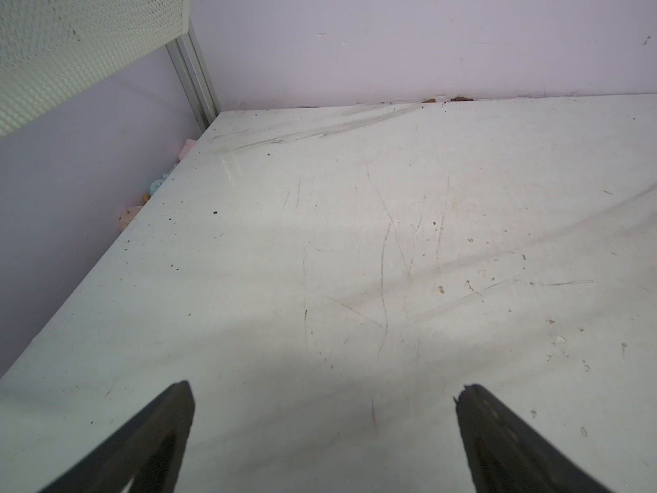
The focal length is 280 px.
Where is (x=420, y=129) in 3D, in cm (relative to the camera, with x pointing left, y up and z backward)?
(-11.1, 13.3, -33.3)

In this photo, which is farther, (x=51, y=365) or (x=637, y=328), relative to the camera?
(x=51, y=365)

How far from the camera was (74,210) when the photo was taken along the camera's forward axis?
0.27 m

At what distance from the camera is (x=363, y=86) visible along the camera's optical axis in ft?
1.26

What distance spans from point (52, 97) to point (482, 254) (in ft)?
0.89

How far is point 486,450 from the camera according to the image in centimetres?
8.6

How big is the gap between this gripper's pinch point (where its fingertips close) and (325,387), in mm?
73

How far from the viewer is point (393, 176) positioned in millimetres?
283

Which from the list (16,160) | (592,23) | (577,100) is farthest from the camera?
(577,100)

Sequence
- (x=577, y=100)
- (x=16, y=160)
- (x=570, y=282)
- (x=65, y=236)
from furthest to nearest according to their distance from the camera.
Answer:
(x=577, y=100) → (x=65, y=236) → (x=16, y=160) → (x=570, y=282)

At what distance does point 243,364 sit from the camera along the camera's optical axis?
17.8 centimetres

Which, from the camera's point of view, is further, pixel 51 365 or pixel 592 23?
pixel 592 23

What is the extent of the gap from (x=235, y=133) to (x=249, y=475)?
359mm

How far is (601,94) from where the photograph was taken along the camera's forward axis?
1.098 ft

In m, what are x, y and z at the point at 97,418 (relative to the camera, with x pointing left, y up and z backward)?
(0.138, -0.096, -0.167)

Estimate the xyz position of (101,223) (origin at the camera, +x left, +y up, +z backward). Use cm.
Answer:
(24.0, 2.3, -29.3)

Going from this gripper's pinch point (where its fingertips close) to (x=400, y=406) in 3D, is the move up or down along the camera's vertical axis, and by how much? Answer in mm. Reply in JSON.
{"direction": "down", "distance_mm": 33}

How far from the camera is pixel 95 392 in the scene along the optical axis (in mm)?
177

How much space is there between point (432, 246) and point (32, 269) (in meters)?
0.33

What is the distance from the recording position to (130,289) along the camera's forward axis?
0.748 feet

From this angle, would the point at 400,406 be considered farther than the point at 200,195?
No

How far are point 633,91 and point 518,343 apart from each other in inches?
14.72

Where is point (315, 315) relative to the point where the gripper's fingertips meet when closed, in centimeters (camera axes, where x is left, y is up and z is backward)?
(1.0, 0.4, -9.8)

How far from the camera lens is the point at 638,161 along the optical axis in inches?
10.03

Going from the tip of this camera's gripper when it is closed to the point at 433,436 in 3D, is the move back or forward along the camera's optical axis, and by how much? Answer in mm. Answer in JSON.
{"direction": "forward", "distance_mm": 47}

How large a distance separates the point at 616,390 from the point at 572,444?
0.04 m

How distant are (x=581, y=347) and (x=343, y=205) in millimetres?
190
